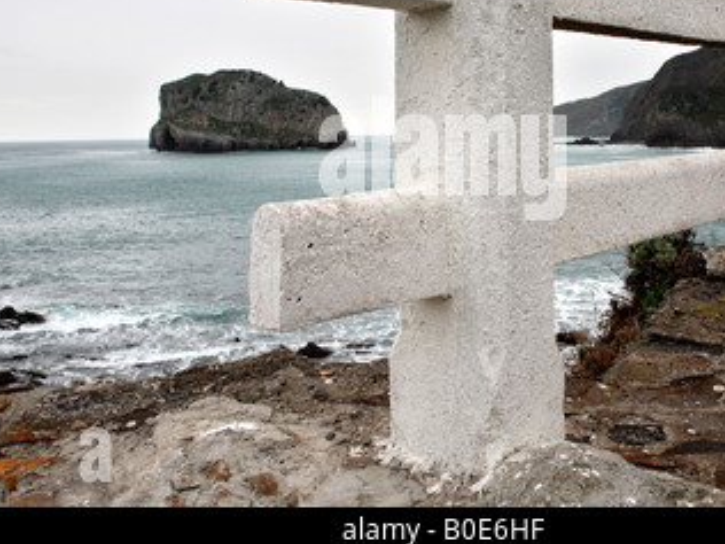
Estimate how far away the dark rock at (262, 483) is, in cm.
210.7
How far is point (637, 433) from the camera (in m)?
2.67
